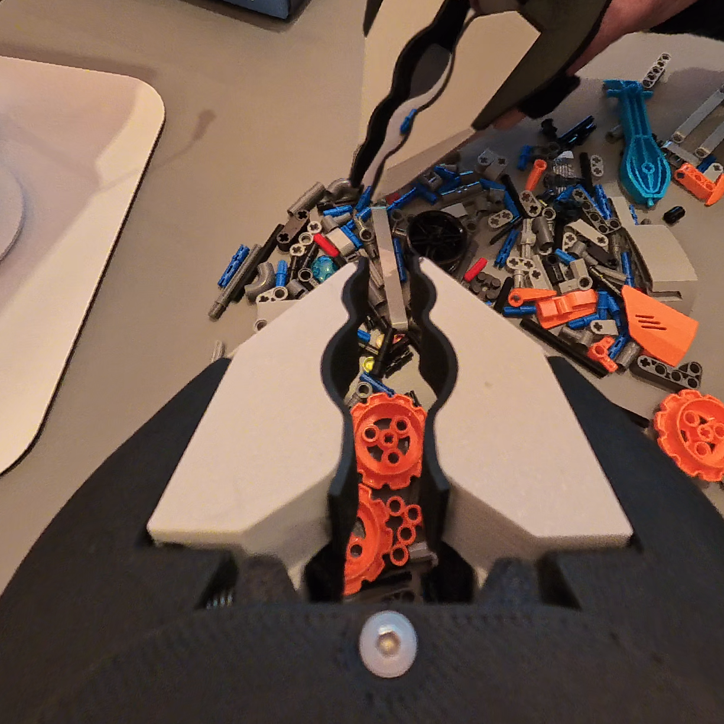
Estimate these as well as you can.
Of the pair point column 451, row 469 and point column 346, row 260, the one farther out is point column 346, row 260.
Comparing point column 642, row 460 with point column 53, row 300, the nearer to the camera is point column 642, row 460.
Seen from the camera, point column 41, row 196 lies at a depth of 9.6 inches.
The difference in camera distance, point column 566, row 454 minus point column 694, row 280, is -5.8 inches.
